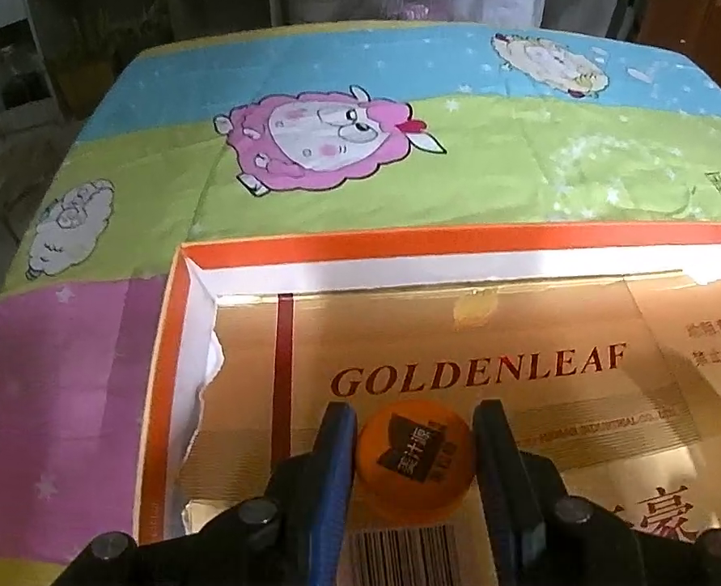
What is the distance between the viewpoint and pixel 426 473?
105mm

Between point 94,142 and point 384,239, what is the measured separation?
0.234 meters

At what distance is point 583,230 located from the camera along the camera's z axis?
0.597 feet

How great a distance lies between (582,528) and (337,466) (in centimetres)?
4.7

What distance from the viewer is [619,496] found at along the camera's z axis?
5.50 inches

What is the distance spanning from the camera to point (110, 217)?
24.0 cm

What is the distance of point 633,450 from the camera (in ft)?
0.494

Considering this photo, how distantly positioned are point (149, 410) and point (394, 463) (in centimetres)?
7.8

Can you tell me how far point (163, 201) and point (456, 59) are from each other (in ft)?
0.764

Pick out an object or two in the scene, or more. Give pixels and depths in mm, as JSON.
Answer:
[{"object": "orange bottle cap", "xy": [416, 456], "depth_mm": 106}, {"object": "shallow tray", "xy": [488, 239], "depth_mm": 184}]

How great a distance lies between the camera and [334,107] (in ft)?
0.972

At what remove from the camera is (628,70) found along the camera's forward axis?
1.136ft

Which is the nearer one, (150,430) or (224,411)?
(150,430)

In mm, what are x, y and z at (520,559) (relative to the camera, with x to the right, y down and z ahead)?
(23, 41, 65)

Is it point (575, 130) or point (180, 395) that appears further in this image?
point (575, 130)

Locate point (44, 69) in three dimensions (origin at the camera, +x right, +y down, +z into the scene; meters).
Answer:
(-1.117, -0.755, 1.339)

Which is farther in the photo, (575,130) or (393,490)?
(575,130)

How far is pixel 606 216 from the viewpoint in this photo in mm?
228
